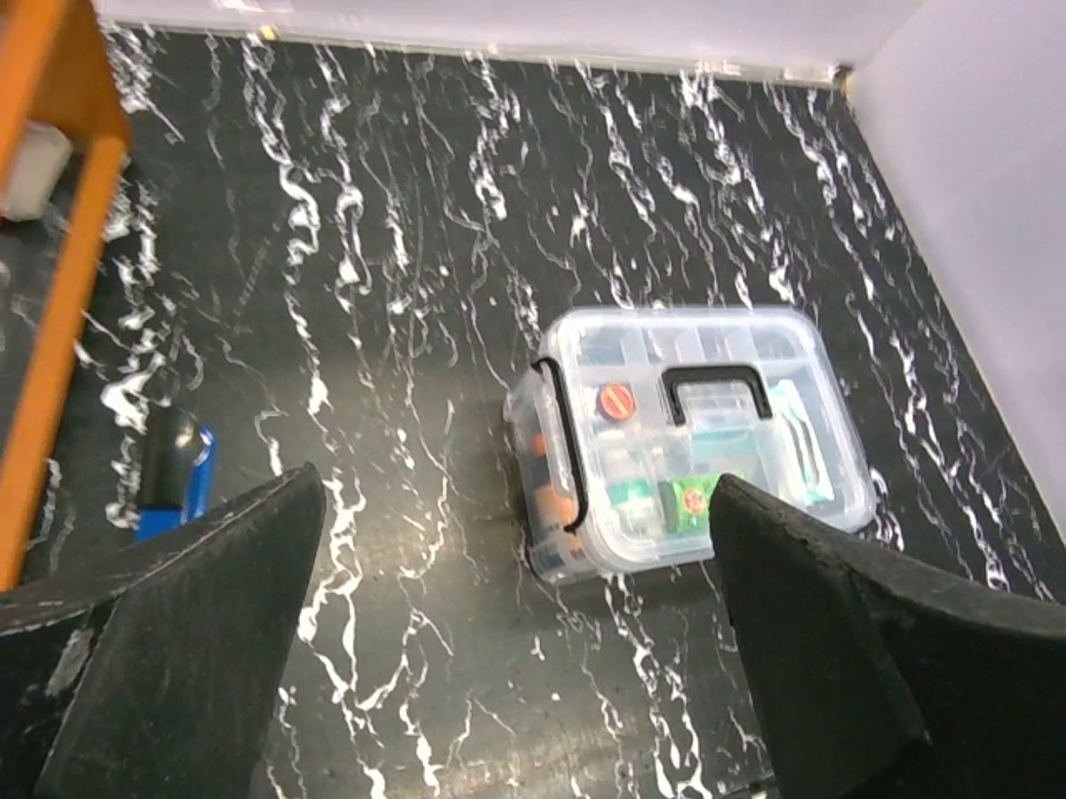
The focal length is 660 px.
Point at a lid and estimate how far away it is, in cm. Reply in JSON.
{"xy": [683, 398], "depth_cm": 42.3}
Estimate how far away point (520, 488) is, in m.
0.507
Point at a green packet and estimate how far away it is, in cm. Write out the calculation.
Location: (687, 495)
Endpoints: (689, 478), (693, 531)
Apparent size = √((693 − 689)² + (531 − 478)²) = 53 px
Actual size ≈ 3.3 cm
Distance = focal length × actual size ÷ apparent size = 660 × 3.3 ÷ 53 = 41.1 cm
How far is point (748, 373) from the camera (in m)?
0.447
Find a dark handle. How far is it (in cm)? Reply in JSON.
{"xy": [730, 373], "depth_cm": 44.3}
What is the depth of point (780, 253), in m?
0.701
